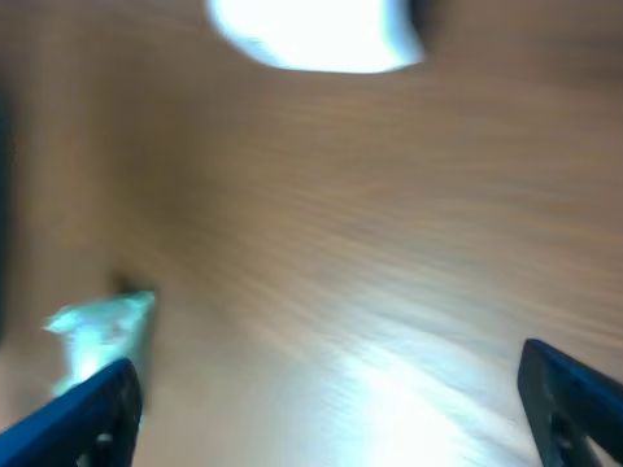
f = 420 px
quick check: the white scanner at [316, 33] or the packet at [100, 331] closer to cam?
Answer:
the white scanner
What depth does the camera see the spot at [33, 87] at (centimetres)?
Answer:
42.6 centimetres
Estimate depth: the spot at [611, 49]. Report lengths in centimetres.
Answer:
18.5 centimetres
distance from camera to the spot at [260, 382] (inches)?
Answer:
12.1 inches
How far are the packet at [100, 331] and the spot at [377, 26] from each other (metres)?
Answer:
0.307 metres
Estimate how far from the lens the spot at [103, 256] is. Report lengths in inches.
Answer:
15.3 inches
